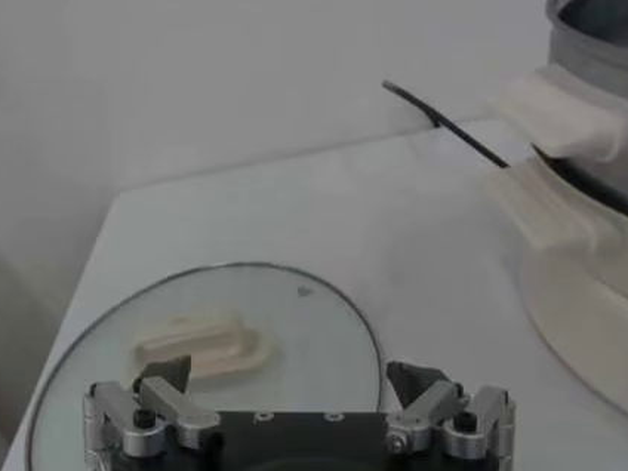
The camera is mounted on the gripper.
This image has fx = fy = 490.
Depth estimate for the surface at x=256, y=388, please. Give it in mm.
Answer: 365
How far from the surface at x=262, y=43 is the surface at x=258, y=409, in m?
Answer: 0.43
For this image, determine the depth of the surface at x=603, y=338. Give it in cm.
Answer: 32
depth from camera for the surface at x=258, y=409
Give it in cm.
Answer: 35
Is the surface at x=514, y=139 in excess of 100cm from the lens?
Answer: no
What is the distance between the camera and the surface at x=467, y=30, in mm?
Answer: 616
